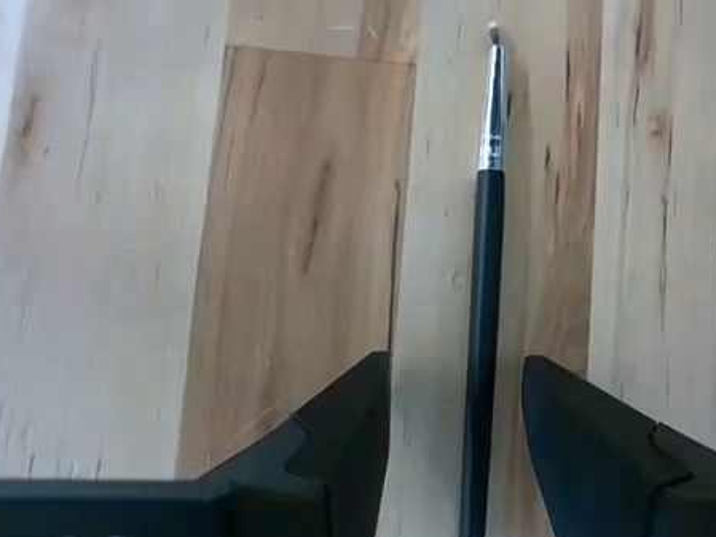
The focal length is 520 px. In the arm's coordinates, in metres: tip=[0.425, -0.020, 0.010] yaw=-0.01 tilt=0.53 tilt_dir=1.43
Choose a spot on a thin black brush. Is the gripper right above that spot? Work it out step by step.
Thin black brush: at (479, 303)
Where the gripper would land: (467, 380)
Offset right in the image: about 0.003 m
Offset up in the image: about 0.016 m
Image right, in the arm's axes = (cos(yaw), sin(yaw)) = (cos(-0.01), sin(-0.01)) = (1.000, -0.010)
Image up, in the arm's axes = (-sin(yaw), cos(yaw)) = (0.010, 1.000)
Move = offset right * image right + offset up * image up = 0.003 * (1.000, -0.010) + 0.016 * (0.010, 1.000) = (0.003, 0.016) m
Target = tip + move = (0.425, -0.020) + (0.003, 0.016) = (0.428, -0.004) m
Length of the move = sqrt(0.003^2 + 0.016^2) = 0.016 m
Lined up (within 0.02 m)? 0.016 < 0.02, so yes
